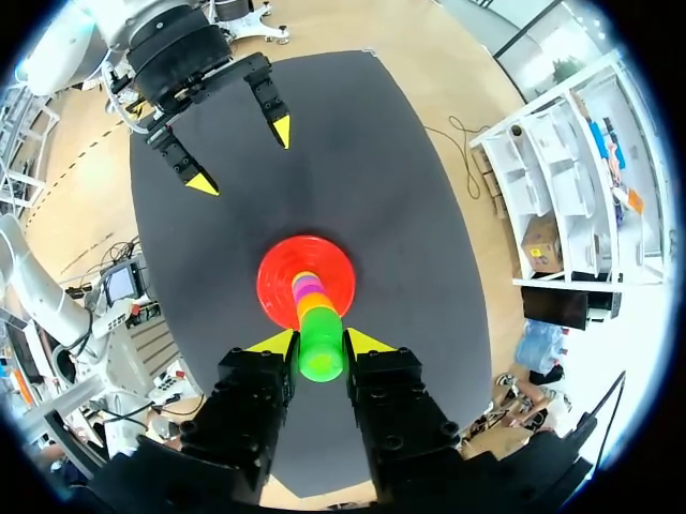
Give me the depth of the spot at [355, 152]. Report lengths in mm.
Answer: 417 millimetres, roughly.
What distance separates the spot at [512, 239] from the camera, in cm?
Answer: Depth: 132.3 centimetres.
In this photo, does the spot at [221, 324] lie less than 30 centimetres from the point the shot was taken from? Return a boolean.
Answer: false
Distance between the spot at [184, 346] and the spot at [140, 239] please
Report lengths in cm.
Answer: Somewhere around 23.8 centimetres.
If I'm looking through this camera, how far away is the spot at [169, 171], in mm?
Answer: Around 358 millimetres.
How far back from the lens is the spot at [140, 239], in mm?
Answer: I'd say 348 millimetres.
